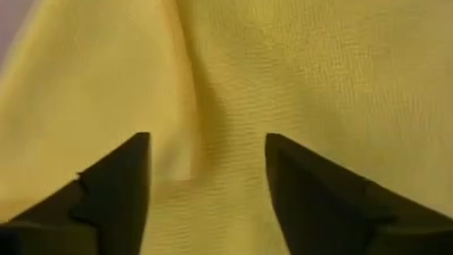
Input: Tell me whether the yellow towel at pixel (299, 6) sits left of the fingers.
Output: no
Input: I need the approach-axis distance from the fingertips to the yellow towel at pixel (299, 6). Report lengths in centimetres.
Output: 3.9 centimetres
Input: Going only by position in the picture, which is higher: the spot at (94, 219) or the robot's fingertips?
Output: the robot's fingertips
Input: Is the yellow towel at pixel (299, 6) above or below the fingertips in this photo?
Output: above
